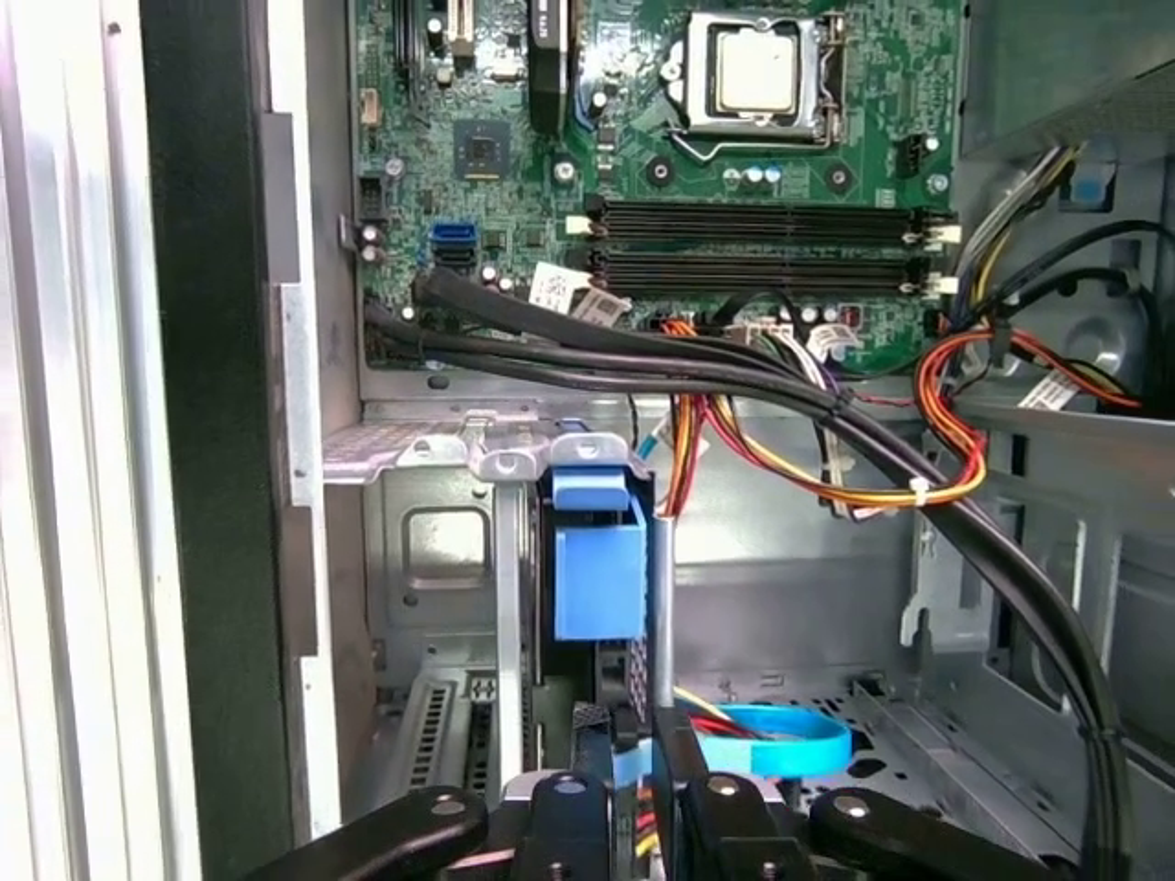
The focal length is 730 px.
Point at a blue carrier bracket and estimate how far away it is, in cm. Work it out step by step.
Location: (601, 527)
Endpoints: (599, 467), (599, 639)
Apparent span = 639 - 467 = 172 px
Actual span ≈ 4.0 cm
Distance = focal length * actual span / apparent span = 730 * 4.0 / 172 = 17.0 cm
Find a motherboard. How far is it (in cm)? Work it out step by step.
Location: (658, 160)
Endpoints: (357, 186), (950, 186)
Apparent span = 950 - 357 = 593 px
Actual span ≈ 24.5 cm
Distance = focal length * actual span / apparent span = 730 * 24.5 / 593 = 30.2 cm
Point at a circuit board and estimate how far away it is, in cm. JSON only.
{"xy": [450, 151], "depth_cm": 28.7}
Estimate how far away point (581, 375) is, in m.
0.23
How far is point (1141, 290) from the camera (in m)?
0.33
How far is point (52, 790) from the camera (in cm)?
32.2
